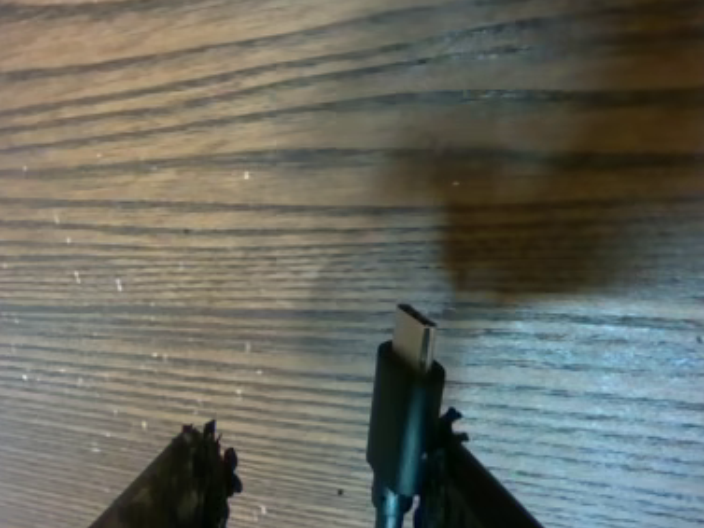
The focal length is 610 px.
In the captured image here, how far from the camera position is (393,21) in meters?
0.10

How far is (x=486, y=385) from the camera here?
0.12 m

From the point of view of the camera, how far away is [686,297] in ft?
0.34

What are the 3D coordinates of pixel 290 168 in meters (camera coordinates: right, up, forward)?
(-0.012, 0.018, 0.116)

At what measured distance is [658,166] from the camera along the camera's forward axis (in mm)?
95

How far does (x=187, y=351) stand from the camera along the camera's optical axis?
146 mm

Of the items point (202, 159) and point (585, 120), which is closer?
point (585, 120)

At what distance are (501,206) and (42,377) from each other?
0.456 feet

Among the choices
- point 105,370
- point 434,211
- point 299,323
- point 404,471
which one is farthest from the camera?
point 105,370

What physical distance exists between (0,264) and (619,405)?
151 millimetres

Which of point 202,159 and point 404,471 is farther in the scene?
point 202,159

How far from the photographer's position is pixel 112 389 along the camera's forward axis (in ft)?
0.53

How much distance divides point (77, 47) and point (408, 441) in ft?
0.33

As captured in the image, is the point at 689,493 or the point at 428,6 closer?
the point at 428,6

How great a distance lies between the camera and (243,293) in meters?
0.13

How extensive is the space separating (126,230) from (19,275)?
4.2cm

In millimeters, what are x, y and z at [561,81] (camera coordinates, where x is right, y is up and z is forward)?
(32, 29, 94)

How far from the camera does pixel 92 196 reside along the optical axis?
0.14 meters

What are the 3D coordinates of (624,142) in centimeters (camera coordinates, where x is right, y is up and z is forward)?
(4.2, 1.9, 9.5)

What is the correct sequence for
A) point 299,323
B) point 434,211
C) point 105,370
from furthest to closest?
point 105,370
point 299,323
point 434,211

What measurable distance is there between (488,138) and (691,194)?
0.03 meters

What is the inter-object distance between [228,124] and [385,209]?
0.115ft

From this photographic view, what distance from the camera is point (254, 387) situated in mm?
144
